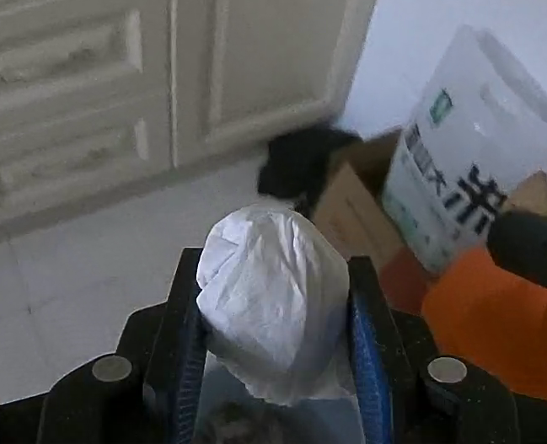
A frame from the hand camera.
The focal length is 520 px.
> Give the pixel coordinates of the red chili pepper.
The camera can't see the red chili pepper from here.
> Is there a crumpled white paper wad in this image? Yes or no?
Yes
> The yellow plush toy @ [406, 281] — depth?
This image doesn't seem to have a yellow plush toy in it.
